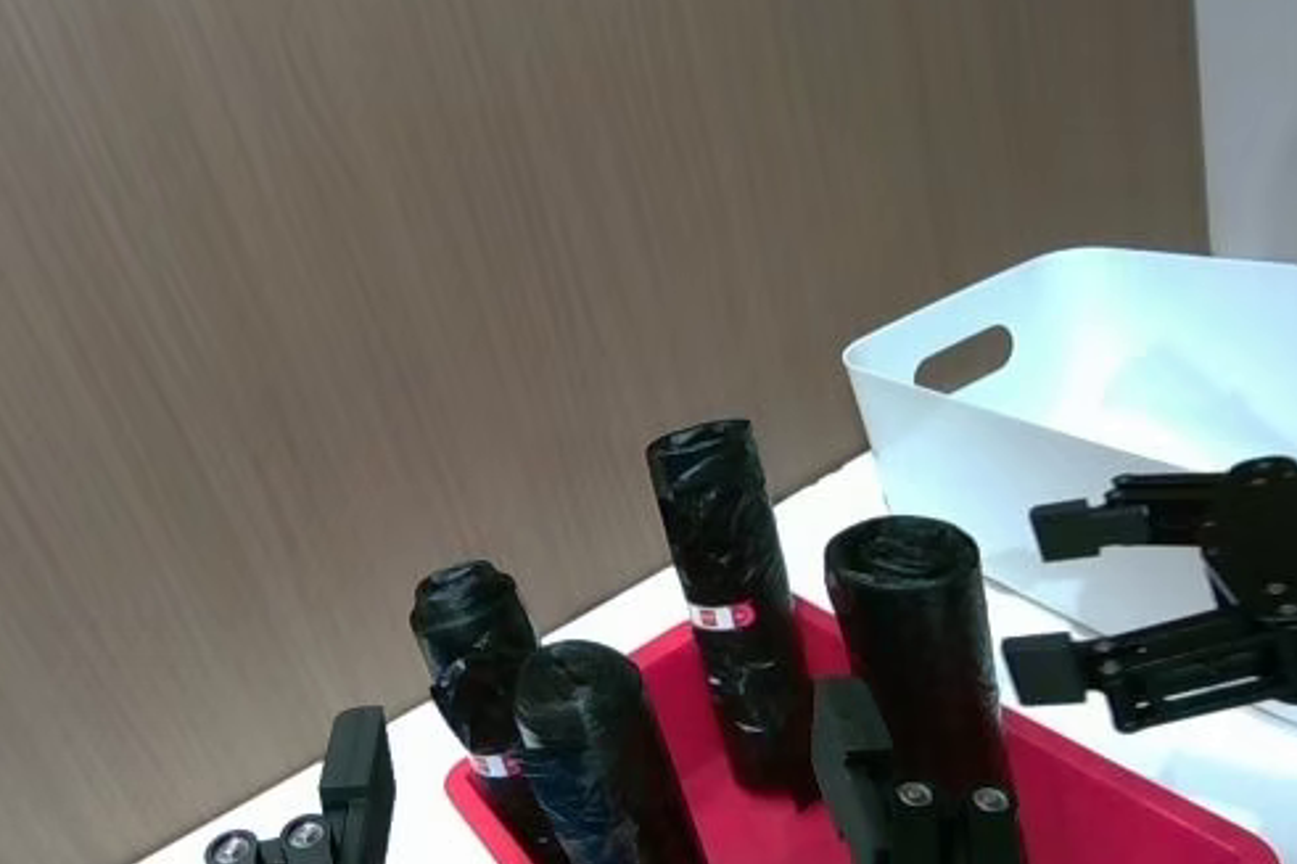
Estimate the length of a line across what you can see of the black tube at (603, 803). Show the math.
Real span: about 4.1 cm
Edge pixels: (553, 822), (677, 777)
Apparent span = sqrt((677 - 553)^2 + (822 - 777)^2) = 132 px
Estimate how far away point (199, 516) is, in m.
0.530
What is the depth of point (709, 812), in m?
0.454
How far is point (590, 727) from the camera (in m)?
0.292
